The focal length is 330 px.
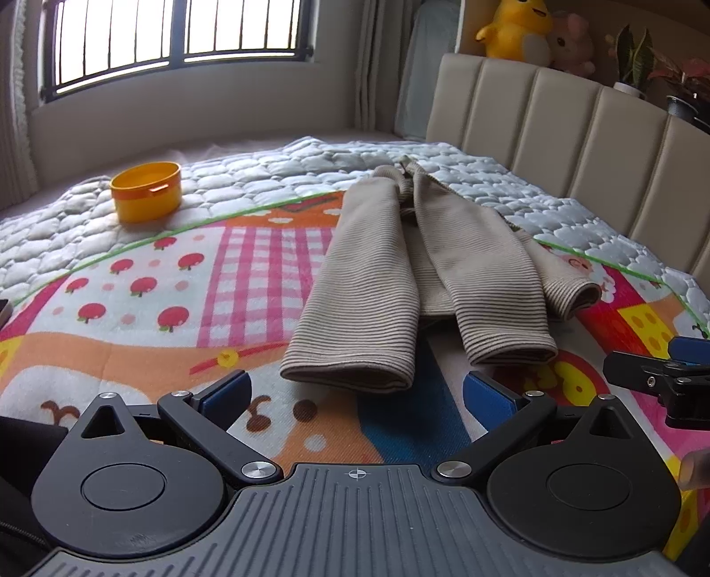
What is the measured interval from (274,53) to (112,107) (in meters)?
0.81

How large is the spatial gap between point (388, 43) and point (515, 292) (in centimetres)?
167.8

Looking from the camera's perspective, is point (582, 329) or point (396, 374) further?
point (582, 329)

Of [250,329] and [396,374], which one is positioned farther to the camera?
[250,329]

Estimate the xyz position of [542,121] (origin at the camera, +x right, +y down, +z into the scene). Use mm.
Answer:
(468, -431, 658)

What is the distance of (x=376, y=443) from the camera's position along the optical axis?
0.19m

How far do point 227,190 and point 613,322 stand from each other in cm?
59.3

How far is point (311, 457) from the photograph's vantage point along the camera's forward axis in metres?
0.18

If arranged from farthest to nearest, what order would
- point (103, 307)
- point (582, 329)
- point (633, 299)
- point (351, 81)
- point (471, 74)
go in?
point (351, 81) → point (471, 74) → point (633, 299) → point (582, 329) → point (103, 307)

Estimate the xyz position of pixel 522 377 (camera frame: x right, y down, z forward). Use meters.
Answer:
(0.134, 0.068, 0.240)

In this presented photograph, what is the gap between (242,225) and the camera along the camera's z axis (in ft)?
1.27

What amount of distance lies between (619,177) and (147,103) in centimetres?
165.2

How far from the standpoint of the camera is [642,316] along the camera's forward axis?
0.32 meters

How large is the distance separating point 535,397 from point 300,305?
217 millimetres

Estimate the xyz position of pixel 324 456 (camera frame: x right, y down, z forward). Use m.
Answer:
(-0.019, 0.096, 0.180)

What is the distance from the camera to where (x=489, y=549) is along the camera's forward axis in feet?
0.12

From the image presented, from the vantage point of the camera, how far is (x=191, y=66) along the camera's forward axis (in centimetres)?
108.1

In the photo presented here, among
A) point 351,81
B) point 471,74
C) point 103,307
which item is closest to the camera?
point 103,307

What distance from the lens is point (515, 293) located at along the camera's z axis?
27.1 cm

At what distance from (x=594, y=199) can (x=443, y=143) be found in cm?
48.3

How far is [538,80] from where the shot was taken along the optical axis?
0.62 metres

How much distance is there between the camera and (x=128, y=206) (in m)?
0.39

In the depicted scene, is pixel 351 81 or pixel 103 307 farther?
pixel 351 81
